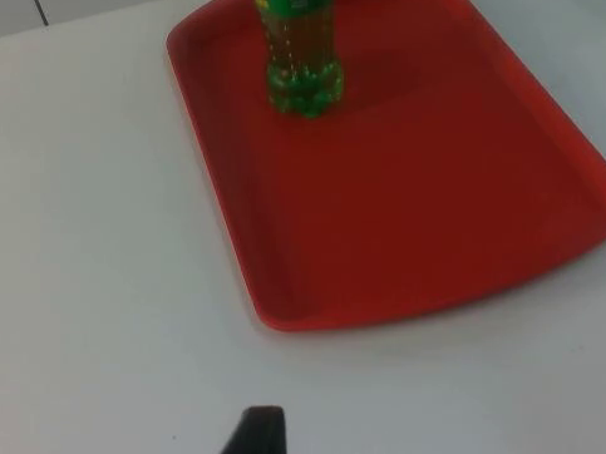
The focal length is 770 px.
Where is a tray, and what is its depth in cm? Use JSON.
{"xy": [427, 210], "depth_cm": 52.6}
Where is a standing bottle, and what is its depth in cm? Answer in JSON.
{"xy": [299, 20], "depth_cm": 52.6}
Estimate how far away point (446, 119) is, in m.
0.581
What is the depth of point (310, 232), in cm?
52.3
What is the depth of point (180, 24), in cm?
66.3
